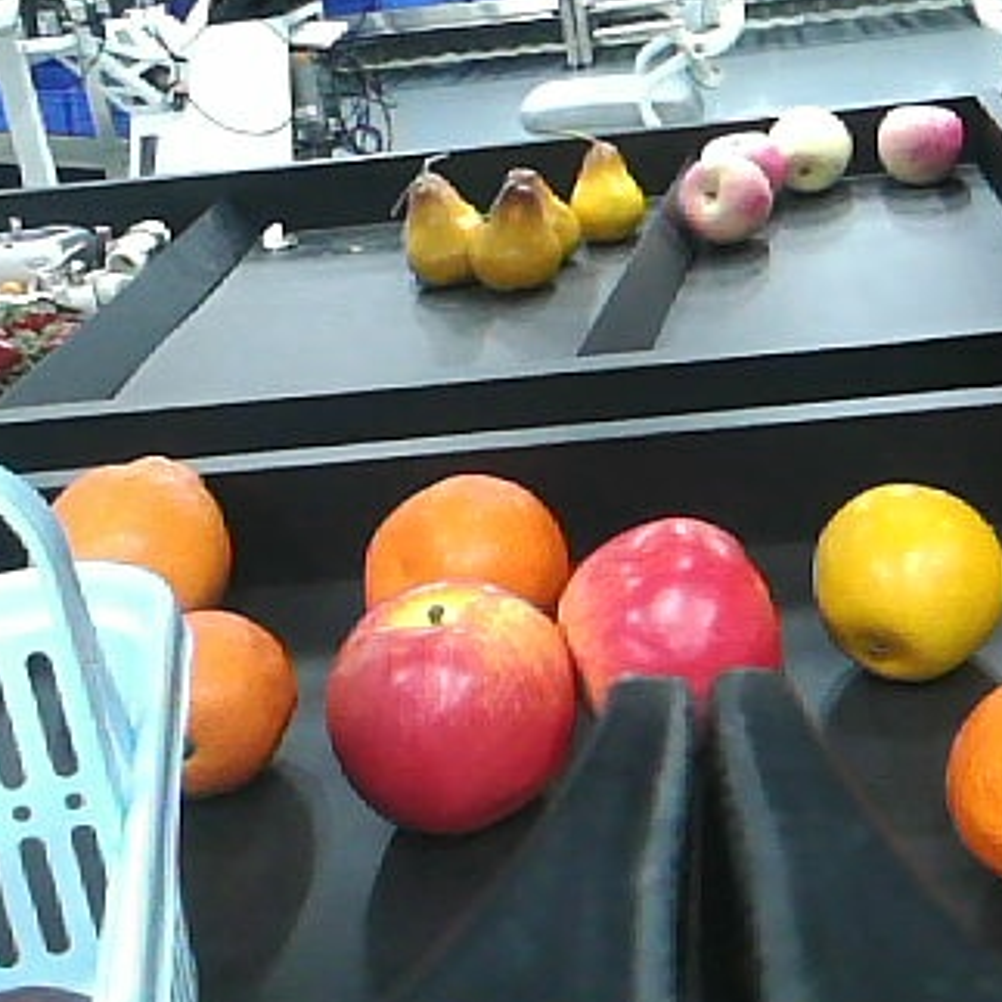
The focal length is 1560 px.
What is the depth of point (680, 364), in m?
0.892
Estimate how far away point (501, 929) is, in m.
0.083
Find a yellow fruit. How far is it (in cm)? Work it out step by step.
Location: (913, 578)
Endpoints: (910, 485), (910, 677)
Size in the image = 677 - 485 = 192 px
True size ≈ 8.1 cm
Distance from the camera = focal length · true size / size in the image = 1560 · 8.1 / 192 = 65.8 cm
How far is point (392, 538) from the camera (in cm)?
71.1
